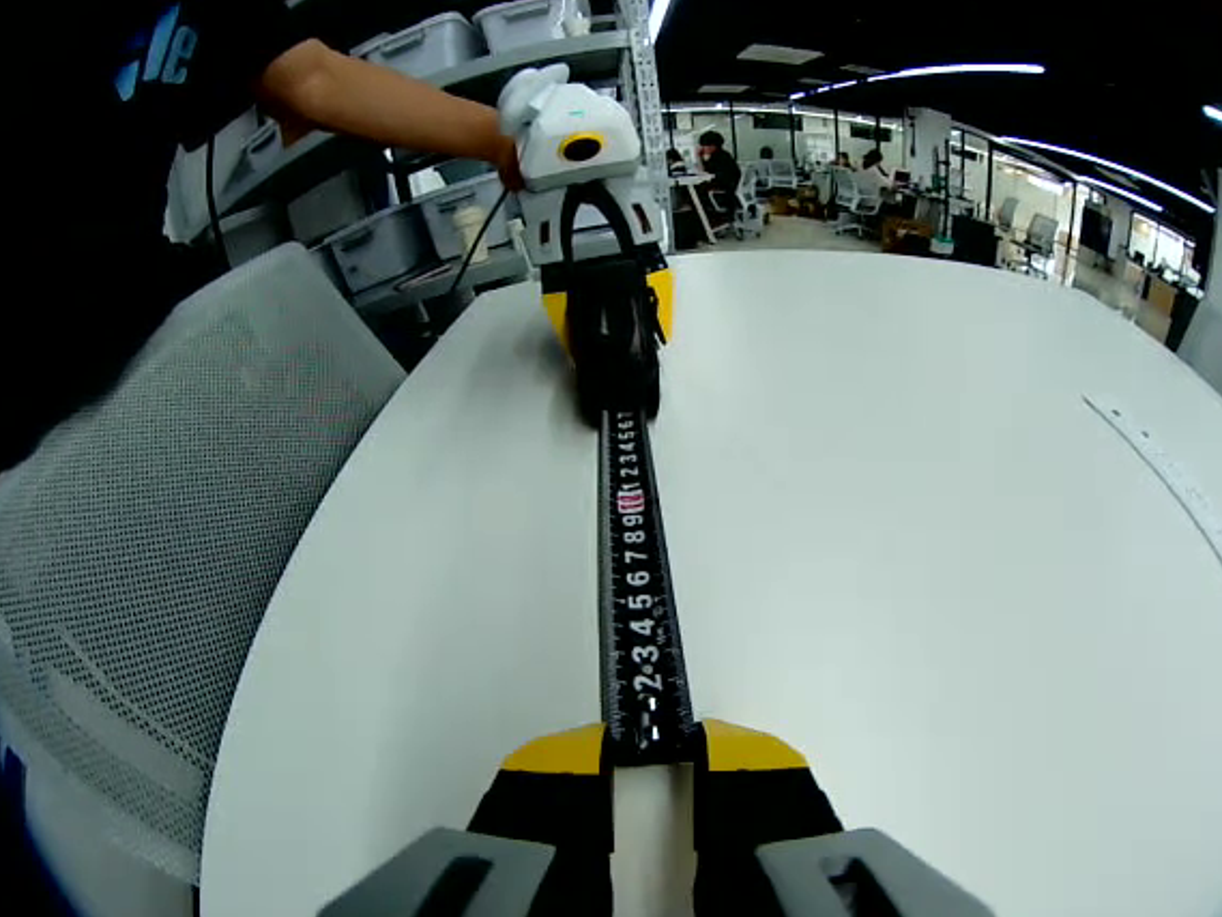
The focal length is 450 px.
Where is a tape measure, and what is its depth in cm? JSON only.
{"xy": [647, 711], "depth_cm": 12.3}
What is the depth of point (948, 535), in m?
0.17
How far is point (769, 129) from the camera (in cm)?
418.4
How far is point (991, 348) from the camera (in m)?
0.30
